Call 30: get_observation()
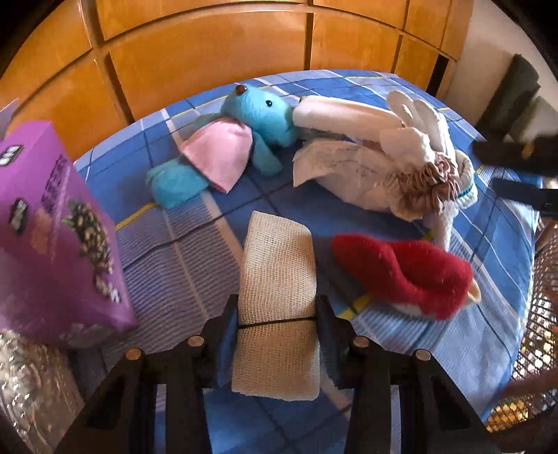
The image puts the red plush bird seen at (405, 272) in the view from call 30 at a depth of 5.1 inches.
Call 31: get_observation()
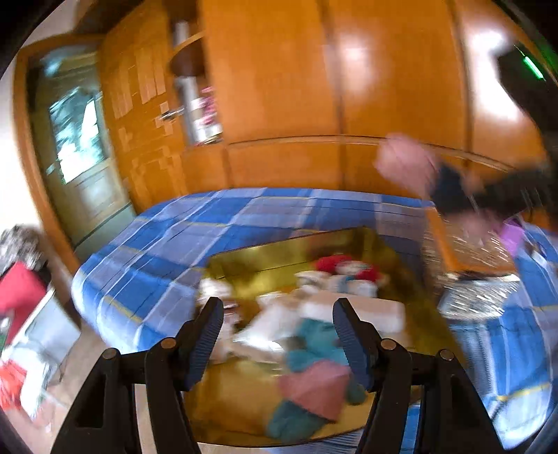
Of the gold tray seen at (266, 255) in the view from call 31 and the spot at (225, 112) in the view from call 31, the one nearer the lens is the gold tray seen at (266, 255) in the view from call 31.
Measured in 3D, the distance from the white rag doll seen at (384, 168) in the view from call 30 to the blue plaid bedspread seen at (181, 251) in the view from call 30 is 7.0 inches.
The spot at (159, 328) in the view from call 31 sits 10.9 inches from the camera.
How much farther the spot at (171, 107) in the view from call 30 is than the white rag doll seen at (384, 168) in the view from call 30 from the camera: 5.4 inches.
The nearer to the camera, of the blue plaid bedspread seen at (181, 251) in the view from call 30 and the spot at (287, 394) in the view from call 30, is the spot at (287, 394) in the view from call 30.
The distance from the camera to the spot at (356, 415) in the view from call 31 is 6.1 inches.
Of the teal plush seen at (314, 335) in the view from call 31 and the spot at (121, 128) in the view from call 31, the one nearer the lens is the teal plush seen at (314, 335) in the view from call 31.
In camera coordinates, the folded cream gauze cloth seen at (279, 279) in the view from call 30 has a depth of 4.8 inches.
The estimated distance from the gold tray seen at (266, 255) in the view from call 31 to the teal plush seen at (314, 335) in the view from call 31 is 7.2 inches.
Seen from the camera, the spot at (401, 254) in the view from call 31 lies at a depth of 13.2 inches.
